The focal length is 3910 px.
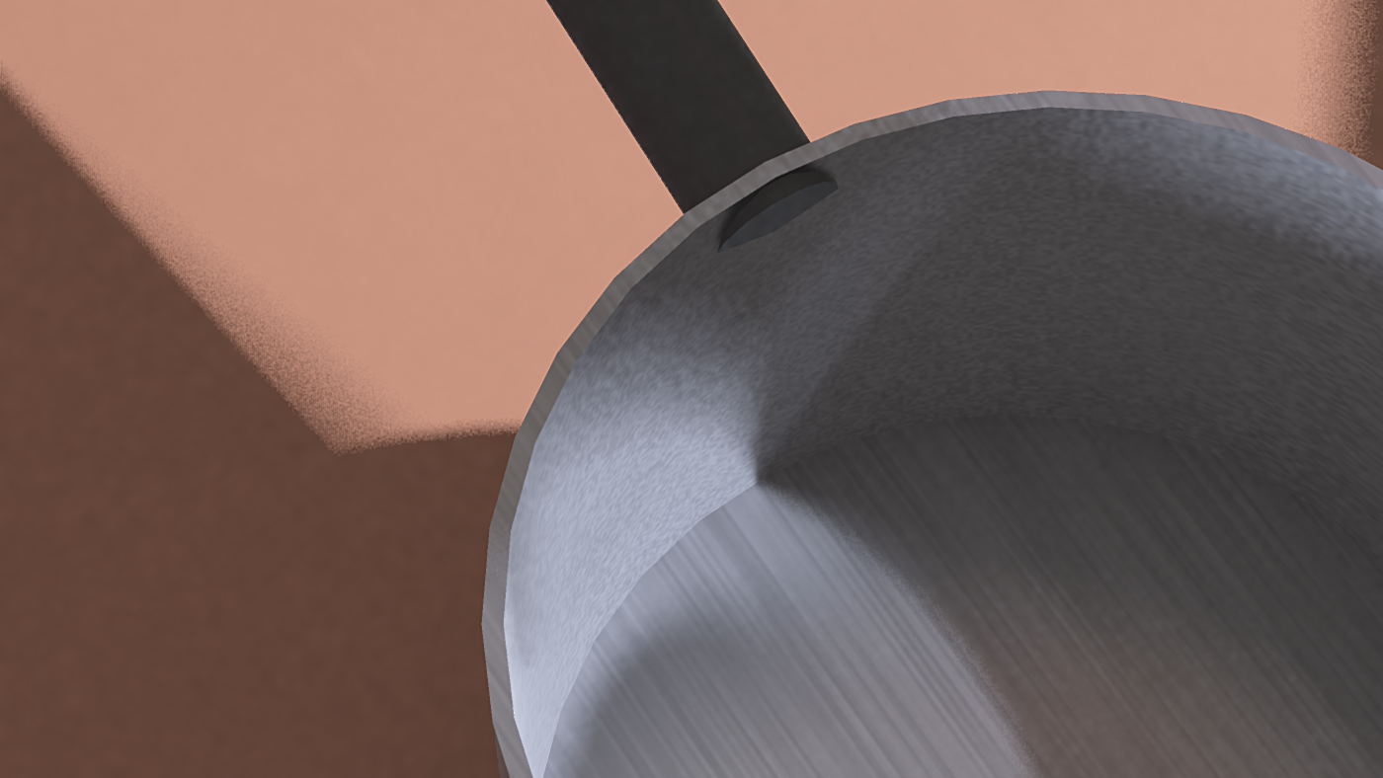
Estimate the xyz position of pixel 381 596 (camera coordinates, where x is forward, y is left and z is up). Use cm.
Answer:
(64.4, 5.1, -3.4)

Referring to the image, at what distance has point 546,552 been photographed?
0.581 metres

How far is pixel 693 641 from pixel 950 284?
0.238 feet

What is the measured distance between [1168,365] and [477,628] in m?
0.121

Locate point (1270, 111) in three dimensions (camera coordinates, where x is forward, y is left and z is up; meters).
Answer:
(0.693, -0.103, 0.049)

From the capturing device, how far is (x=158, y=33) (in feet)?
2.285

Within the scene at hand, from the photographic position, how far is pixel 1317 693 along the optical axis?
63.4 cm

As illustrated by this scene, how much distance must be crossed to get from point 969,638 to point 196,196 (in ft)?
0.515

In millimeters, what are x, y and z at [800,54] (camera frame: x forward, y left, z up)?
(697, -19, 60)

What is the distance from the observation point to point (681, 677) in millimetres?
633

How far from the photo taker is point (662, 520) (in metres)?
0.633

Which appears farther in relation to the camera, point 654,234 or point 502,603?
point 654,234

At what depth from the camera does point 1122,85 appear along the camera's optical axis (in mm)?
695

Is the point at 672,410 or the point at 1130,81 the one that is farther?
the point at 1130,81

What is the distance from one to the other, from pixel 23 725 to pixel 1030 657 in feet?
0.536

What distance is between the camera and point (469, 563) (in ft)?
2.123

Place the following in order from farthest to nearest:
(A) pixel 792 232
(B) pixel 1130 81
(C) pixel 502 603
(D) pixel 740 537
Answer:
(B) pixel 1130 81, (D) pixel 740 537, (A) pixel 792 232, (C) pixel 502 603

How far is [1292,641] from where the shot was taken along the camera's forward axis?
63.8 centimetres

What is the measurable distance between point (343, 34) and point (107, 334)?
0.072 metres

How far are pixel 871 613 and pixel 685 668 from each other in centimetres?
3.2

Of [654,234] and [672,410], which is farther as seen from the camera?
[654,234]

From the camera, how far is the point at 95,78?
692 millimetres

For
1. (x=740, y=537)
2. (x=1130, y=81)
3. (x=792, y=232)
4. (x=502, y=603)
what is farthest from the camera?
(x=1130, y=81)
